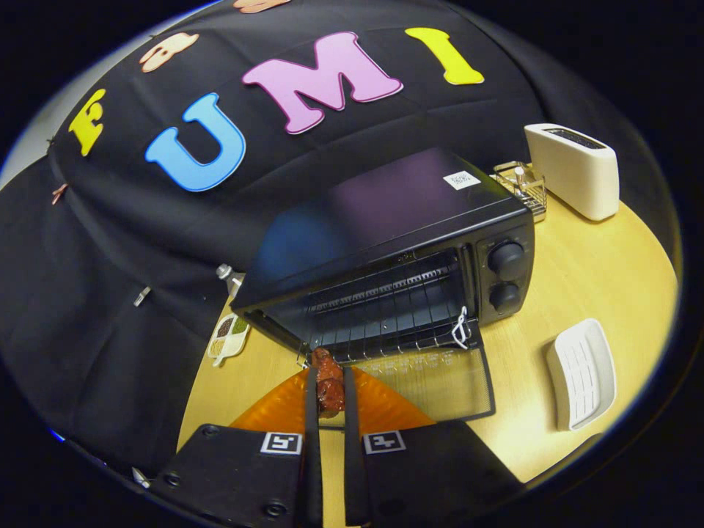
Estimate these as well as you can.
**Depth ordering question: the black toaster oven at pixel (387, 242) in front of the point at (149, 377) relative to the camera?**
Yes.

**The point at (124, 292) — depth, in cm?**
63.1 centimeters.

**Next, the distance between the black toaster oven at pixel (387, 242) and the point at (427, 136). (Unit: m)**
0.551 meters.

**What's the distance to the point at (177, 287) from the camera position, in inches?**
30.0 inches.

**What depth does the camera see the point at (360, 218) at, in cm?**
26.4 centimeters.

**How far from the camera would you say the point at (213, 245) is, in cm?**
73.2 centimeters.

